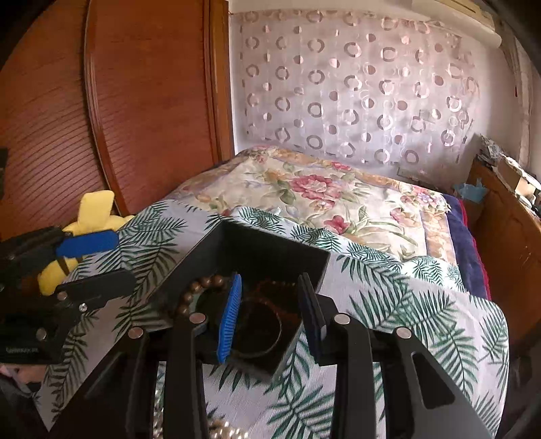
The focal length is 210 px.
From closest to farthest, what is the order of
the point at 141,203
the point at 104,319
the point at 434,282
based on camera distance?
1. the point at 104,319
2. the point at 434,282
3. the point at 141,203

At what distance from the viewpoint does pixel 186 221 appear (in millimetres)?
336

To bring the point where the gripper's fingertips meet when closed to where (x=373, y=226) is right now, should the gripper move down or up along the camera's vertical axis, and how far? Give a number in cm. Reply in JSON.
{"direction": "up", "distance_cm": 3.9}

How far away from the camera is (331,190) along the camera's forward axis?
0.98m

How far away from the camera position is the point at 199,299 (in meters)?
0.20

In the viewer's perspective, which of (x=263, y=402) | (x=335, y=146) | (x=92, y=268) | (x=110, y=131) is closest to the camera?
(x=263, y=402)

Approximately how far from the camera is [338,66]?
1321 millimetres

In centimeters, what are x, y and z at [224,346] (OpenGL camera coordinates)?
(-1.7, -4.6, -7.0)

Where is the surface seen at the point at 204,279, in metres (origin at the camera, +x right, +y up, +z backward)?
(-0.071, -0.057, -0.214)

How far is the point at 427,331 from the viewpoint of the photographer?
16.3cm

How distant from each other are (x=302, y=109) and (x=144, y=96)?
4.808ft

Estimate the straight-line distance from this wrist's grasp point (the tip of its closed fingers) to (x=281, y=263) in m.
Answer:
0.09

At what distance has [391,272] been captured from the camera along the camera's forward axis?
234mm

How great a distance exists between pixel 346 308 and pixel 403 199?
3.207 feet

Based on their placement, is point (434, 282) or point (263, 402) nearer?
point (263, 402)

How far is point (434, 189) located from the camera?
4.853 feet

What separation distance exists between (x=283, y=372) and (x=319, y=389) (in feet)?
0.12

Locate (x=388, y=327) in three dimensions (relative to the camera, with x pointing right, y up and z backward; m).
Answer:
(0.128, -0.108, -0.179)

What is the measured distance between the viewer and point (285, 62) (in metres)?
1.49

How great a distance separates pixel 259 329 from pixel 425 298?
0.21 m

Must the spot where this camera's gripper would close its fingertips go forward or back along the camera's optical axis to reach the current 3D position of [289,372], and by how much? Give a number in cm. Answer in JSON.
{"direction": "forward", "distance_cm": 2.6}

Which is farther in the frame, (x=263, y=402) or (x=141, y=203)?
(x=141, y=203)

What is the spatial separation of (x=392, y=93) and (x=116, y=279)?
199.3cm

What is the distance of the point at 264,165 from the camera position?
45.53 inches

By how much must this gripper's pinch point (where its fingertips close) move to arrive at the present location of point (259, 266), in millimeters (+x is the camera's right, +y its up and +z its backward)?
(-12, -9, -108)

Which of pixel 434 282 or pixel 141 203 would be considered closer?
pixel 434 282

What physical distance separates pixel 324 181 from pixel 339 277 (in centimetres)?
90.7
